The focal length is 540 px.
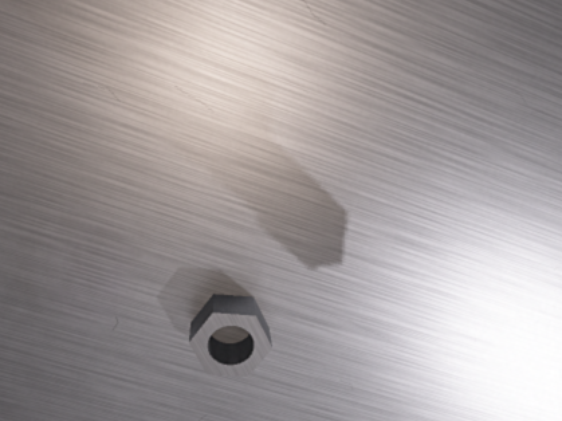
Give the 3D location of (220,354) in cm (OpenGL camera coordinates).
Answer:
(-1.7, -4.0, -14.4)

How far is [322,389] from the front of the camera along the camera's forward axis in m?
0.160

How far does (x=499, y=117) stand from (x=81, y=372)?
0.430 ft

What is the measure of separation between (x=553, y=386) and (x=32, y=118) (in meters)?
0.166

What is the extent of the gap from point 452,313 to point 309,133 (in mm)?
67

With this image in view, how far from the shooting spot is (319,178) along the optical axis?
13.6 centimetres

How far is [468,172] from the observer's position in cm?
14.0

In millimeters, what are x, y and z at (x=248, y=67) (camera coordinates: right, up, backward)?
(-8, 33, -125)

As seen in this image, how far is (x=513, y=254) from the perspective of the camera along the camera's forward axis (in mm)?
150

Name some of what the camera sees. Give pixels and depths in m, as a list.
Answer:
- nut [230,353]: 0.146 m

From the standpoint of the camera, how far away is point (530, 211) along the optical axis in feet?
0.479

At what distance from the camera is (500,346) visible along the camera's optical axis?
0.527 feet

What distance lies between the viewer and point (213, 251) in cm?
14.0

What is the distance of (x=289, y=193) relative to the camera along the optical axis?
137mm
